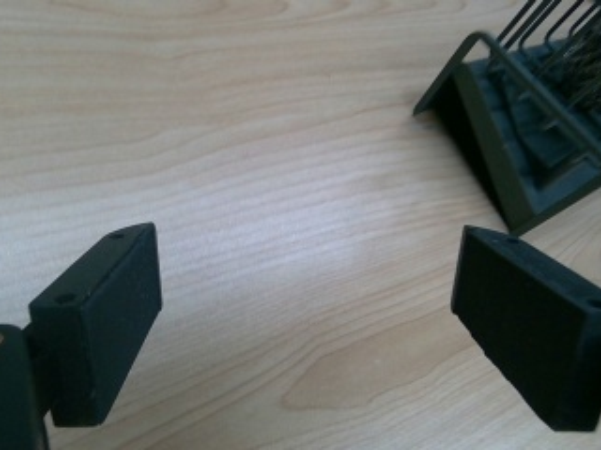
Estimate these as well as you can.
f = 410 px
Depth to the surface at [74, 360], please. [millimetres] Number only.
64

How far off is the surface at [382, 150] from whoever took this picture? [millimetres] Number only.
230

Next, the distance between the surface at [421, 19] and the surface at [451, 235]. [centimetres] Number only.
18.6

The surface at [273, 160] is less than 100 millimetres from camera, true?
no

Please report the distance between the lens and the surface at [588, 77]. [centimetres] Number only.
21.3

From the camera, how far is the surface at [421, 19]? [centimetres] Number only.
31.2

